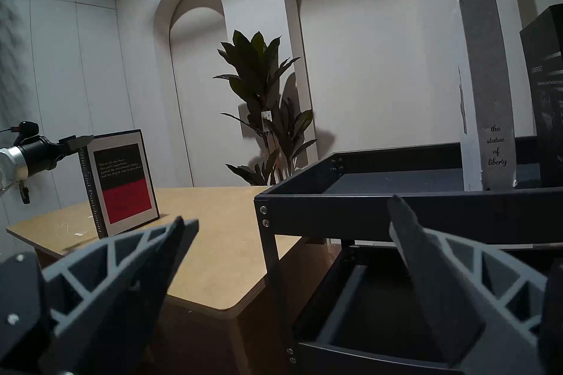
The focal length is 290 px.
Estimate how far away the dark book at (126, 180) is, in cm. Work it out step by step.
Physical size ≈ 17.0 cm
Endpoints: (86, 189), (149, 175)
Apparent size = √((149 - 86)² + (189 - 175)²) = 65 px
Depth = focal length × physical size / apparent size = 290 × 17.0 / 65 = 75.8 cm
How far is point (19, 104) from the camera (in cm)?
174.5
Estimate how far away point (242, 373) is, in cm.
50.6
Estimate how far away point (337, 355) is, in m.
0.410
